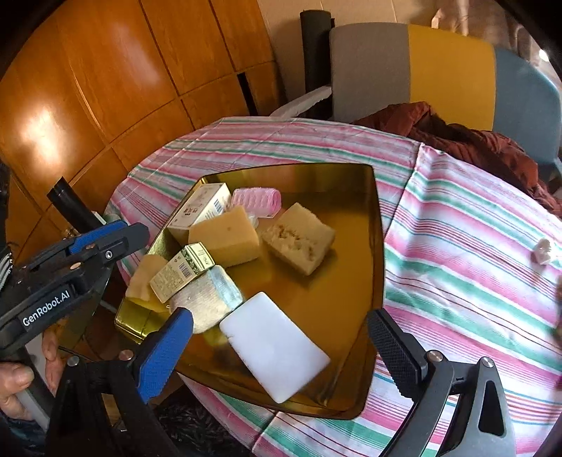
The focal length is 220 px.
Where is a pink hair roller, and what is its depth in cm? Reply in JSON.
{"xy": [256, 202], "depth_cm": 28.9}
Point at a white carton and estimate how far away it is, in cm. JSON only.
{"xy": [200, 207], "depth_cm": 27.6}
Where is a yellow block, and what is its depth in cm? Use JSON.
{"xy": [225, 239], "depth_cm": 23.2}
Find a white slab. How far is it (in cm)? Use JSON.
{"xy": [278, 345], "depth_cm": 16.9}
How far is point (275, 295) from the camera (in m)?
0.23
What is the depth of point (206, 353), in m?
0.20
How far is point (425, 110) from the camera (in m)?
0.39
